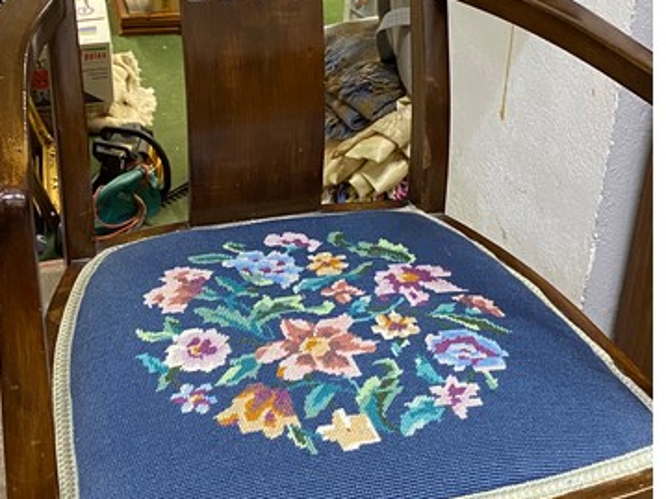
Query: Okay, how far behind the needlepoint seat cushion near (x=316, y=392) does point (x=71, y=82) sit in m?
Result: 0.20
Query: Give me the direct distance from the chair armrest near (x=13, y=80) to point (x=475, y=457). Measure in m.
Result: 0.47
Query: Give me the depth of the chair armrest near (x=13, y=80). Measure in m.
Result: 1.24
